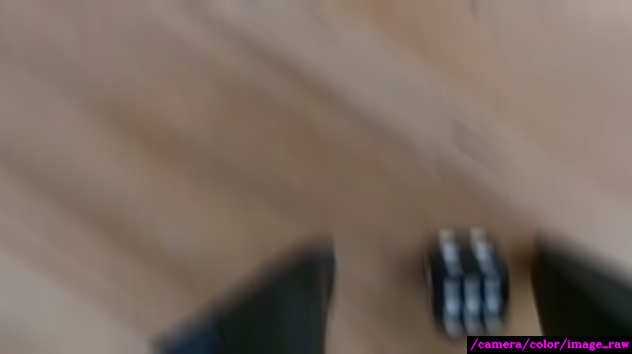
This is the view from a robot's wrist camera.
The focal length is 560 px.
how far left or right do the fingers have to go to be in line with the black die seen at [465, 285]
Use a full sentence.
Measured sideways from the fingers, the position of the black die seen at [465, 285] is 0.4 cm right.
